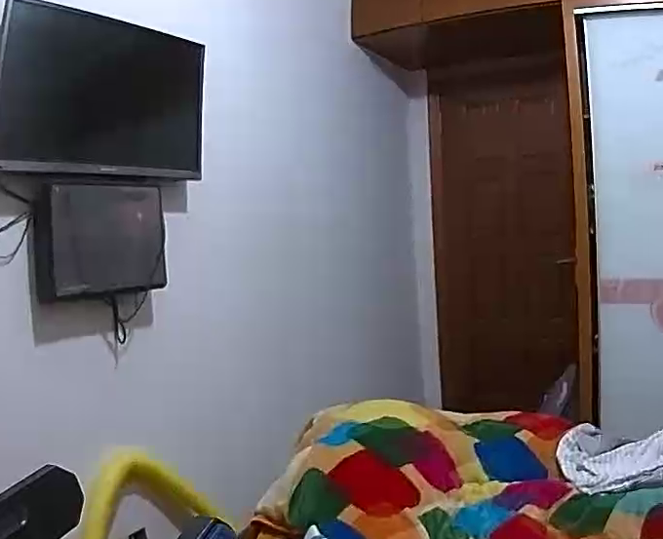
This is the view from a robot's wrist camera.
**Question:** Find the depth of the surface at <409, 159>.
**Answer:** about 3.232 m

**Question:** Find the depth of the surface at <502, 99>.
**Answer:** about 2.999 m

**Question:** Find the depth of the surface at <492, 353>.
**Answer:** about 3.053 m

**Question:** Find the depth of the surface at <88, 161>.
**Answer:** about 1.461 m

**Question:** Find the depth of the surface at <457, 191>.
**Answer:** about 3.143 m

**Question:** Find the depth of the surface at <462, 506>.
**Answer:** about 1.073 m

